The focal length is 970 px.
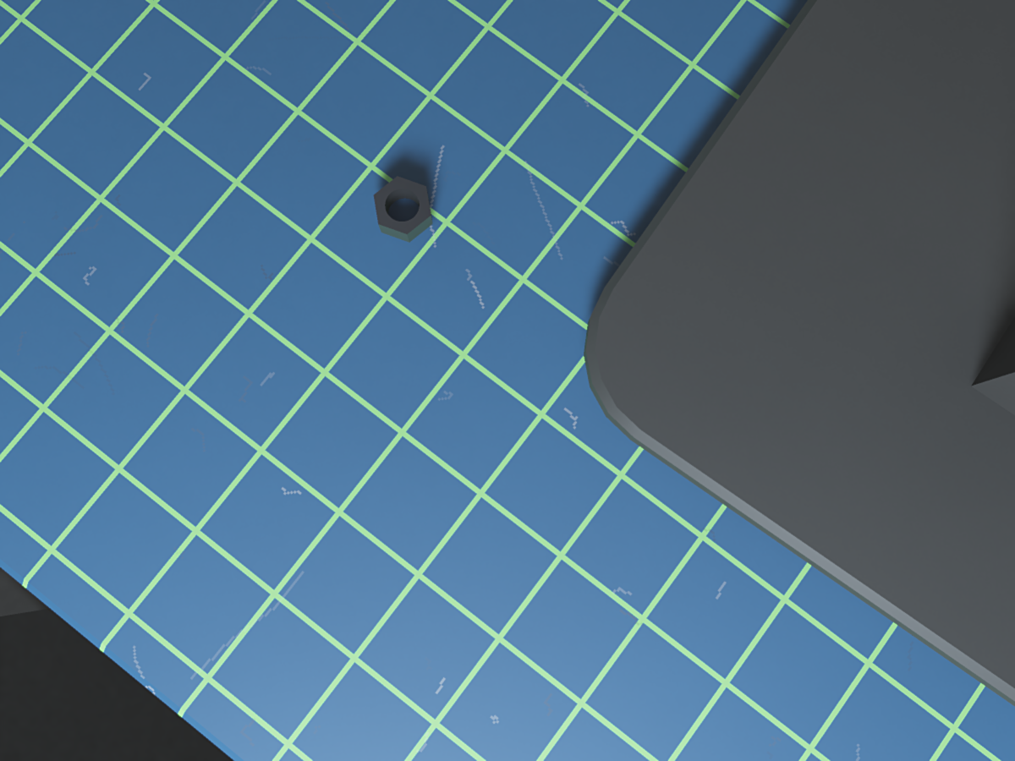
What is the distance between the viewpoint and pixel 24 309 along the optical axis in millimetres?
235

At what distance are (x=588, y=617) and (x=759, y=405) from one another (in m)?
0.063

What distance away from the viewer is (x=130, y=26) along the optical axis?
24.6 centimetres

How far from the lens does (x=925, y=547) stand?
21.8 centimetres

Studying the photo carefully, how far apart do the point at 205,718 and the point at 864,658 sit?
15.1cm

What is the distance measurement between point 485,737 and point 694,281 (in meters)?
0.115

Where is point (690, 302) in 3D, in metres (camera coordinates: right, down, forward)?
(0.043, -0.018, 0.227)

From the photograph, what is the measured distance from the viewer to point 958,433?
8.77 inches

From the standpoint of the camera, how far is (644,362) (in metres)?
0.224

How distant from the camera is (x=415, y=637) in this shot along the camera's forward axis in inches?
8.80

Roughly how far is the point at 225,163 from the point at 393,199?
1.70 inches

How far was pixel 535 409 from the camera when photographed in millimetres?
232

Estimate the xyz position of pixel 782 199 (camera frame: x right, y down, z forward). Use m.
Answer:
(0.065, -0.043, 0.231)

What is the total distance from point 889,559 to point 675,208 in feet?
0.308

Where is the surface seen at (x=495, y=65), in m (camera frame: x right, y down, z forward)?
(-0.003, -0.080, 0.246)

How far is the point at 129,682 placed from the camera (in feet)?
2.973

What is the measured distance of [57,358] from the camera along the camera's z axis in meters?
0.233

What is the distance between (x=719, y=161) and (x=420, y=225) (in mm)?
73
